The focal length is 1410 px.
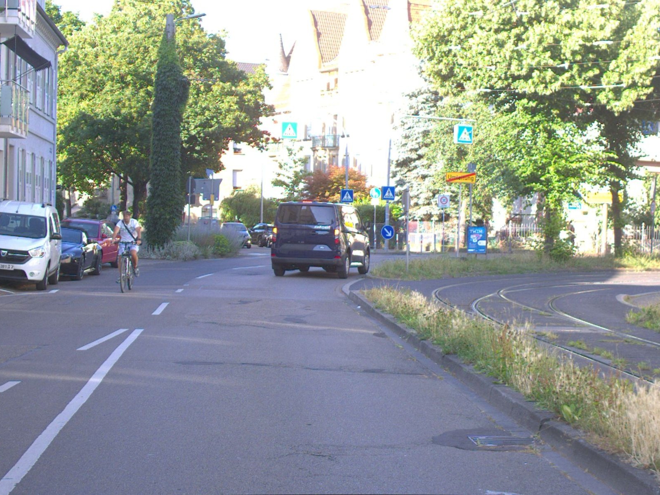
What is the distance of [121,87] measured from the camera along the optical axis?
70.1m

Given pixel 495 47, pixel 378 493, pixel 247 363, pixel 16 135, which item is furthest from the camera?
pixel 495 47

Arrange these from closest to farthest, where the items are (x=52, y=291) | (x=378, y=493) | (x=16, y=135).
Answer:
(x=378, y=493) < (x=52, y=291) < (x=16, y=135)

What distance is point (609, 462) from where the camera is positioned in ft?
28.4

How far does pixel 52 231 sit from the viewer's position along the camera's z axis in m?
30.2

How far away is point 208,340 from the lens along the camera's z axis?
1807 cm

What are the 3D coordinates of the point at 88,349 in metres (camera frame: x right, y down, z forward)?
(-2.83, 1.19, 16.63)

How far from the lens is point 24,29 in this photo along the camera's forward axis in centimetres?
4034

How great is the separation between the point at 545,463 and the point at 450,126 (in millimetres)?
64677

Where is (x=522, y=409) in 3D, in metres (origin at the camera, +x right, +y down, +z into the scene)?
(1.56, 1.31, 11.45)

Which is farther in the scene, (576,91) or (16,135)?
(576,91)

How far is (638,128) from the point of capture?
169 feet

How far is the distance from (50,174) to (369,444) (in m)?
42.7

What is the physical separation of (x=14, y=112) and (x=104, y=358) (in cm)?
2424

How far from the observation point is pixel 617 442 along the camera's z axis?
886 centimetres

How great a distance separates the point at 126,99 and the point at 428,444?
60903 mm

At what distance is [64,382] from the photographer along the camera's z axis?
13.2 meters

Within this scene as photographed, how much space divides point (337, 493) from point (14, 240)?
2183 cm

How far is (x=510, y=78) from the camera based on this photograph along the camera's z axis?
4692cm

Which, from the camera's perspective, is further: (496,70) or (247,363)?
(496,70)

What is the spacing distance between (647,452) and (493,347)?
243 inches

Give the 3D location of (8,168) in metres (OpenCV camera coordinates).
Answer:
(-9.79, -2.41, 43.15)

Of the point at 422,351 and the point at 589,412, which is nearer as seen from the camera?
the point at 589,412
